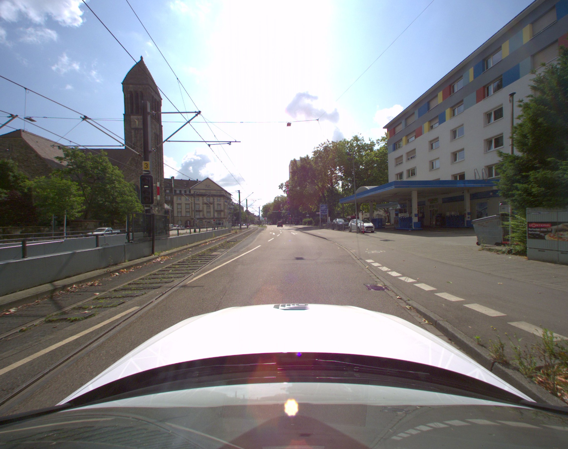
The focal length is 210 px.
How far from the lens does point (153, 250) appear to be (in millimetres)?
9587

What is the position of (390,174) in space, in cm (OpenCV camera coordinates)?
(1943, -908, 4027)

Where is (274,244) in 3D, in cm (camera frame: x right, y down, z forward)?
(-89, 142, 1402)

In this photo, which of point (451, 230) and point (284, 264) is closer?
point (284, 264)

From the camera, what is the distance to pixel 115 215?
125ft

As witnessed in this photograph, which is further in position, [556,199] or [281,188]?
[281,188]

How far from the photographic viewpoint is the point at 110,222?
3671 centimetres

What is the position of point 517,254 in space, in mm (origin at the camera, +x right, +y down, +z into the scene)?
(7822, 1037, 7228)

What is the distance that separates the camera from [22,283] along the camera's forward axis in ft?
15.0

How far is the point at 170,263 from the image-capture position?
832cm

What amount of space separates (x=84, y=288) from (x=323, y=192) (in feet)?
180

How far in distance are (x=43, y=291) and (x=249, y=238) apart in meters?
15.9

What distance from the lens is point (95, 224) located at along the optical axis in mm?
32284

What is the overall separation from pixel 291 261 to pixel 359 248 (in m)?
5.06

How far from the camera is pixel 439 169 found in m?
28.8

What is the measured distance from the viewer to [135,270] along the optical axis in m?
7.25

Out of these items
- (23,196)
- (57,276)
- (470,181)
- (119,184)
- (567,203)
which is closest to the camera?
(57,276)

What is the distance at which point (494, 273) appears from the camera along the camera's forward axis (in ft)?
17.4

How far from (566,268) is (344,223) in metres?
20.0

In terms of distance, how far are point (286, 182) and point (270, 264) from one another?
1865 inches

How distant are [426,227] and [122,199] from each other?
44207 millimetres

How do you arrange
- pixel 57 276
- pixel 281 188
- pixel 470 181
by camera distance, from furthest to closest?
1. pixel 281 188
2. pixel 470 181
3. pixel 57 276

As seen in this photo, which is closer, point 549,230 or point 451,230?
point 549,230
